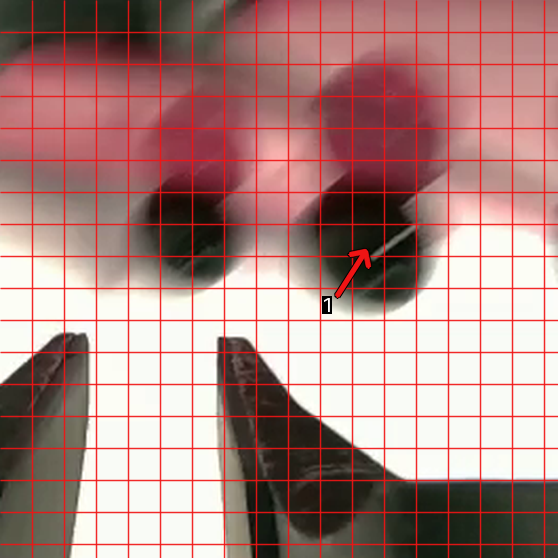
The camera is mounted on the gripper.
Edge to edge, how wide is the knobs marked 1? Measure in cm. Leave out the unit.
2.3
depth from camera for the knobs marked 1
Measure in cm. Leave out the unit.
17.2
